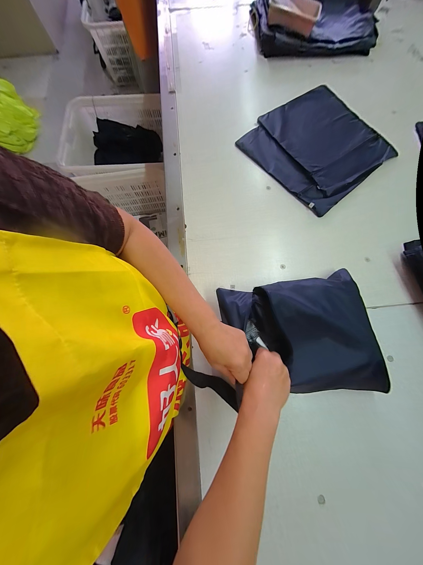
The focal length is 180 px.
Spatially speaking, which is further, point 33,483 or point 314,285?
point 314,285

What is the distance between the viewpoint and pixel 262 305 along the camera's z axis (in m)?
0.35

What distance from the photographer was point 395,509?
353 millimetres

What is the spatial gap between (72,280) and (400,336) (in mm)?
658

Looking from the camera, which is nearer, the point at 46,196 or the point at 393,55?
the point at 46,196

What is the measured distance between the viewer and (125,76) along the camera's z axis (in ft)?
5.03

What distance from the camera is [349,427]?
386mm

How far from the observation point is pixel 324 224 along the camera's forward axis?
491mm

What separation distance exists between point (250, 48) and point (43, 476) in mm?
1127

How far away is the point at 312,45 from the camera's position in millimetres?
636

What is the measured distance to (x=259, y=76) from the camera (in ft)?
2.10

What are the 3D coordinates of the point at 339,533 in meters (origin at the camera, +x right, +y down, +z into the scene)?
(0.244, 0.475, 0.340)

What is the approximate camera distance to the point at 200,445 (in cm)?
37.1

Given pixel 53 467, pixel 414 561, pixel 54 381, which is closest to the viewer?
pixel 54 381

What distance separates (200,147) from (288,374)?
2.156 feet

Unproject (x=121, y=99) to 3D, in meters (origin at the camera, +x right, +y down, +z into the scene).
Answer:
(-0.580, -1.172, 1.152)

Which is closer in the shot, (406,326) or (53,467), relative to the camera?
(53,467)

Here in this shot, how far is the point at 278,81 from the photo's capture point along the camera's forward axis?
0.64m

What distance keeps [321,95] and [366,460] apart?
1.01 meters

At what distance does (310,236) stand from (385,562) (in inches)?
25.78

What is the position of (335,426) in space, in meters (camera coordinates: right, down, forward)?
(0.268, 0.311, 0.387)

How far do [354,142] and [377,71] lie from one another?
1.169 ft

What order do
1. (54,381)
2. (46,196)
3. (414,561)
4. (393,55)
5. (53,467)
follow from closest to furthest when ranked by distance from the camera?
(54,381), (53,467), (46,196), (414,561), (393,55)
